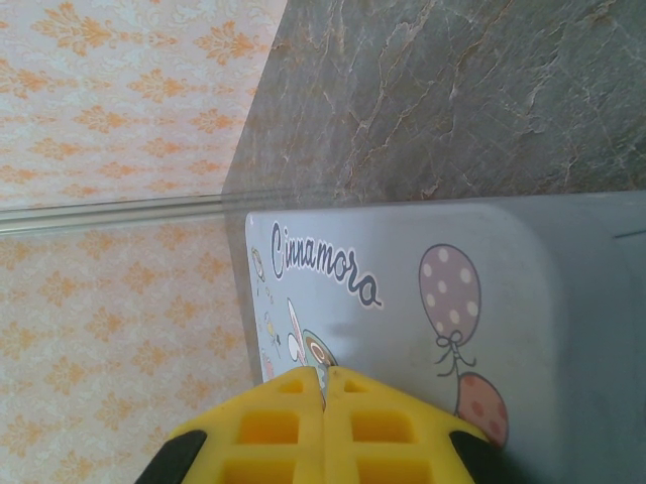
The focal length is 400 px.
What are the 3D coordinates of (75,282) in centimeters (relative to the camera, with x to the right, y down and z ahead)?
(-42.7, 7.5, 66.3)

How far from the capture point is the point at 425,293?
77mm

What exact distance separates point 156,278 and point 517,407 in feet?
2.405

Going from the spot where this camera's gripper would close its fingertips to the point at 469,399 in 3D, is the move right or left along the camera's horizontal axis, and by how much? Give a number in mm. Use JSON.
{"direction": "right", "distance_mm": 25}

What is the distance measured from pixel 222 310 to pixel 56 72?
476 mm

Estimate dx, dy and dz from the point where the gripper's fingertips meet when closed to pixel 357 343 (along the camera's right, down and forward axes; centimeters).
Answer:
(0.8, -0.8, 0.8)

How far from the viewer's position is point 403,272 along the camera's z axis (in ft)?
0.271

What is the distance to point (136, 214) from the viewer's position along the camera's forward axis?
2.311 ft

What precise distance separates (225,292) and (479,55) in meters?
0.671

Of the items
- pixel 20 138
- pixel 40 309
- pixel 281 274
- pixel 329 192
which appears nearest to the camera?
pixel 281 274

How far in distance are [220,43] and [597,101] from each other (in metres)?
0.343

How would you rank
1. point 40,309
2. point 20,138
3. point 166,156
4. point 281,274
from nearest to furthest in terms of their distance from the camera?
point 281,274, point 20,138, point 166,156, point 40,309

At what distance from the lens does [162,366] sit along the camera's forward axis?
678mm

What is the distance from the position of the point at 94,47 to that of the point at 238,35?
4.98 inches

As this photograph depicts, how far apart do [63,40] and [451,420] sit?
411mm

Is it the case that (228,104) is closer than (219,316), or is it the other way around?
(228,104)

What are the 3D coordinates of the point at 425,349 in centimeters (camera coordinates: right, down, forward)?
(2.0, 2.2, 7.9)

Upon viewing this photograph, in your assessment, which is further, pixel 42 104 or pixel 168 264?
pixel 168 264

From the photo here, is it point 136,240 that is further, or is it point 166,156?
point 136,240

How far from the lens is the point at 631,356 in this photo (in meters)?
0.059

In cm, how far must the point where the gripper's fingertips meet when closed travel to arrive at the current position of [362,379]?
1.3

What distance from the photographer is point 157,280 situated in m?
0.710

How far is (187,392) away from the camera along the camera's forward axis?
2.235ft

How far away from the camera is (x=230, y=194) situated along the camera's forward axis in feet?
2.066

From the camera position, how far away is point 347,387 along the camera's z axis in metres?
0.082

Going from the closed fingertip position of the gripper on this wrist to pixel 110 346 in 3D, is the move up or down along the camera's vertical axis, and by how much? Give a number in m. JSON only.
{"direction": "down", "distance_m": 0.146}

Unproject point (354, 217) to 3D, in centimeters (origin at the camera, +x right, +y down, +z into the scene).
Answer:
(0.7, -0.5, 9.8)
